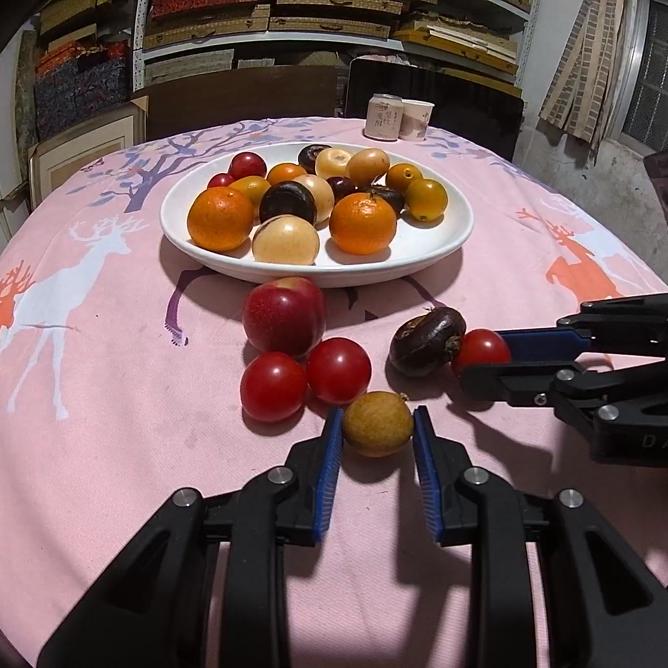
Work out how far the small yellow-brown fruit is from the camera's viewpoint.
109mm

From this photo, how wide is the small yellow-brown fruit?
26mm

